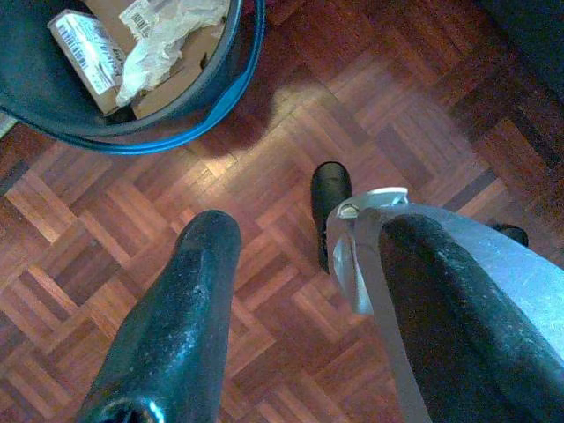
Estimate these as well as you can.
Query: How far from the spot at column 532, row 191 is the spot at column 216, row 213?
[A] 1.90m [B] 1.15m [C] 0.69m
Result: C
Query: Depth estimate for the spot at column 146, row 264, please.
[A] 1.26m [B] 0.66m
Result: B
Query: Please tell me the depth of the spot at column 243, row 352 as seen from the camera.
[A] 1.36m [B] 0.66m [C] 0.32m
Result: B
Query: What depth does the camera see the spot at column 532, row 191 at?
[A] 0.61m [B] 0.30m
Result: A
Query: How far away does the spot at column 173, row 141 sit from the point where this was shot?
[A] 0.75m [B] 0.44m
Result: B
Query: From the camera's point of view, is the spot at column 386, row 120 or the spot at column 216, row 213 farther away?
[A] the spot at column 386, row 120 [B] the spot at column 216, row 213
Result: A
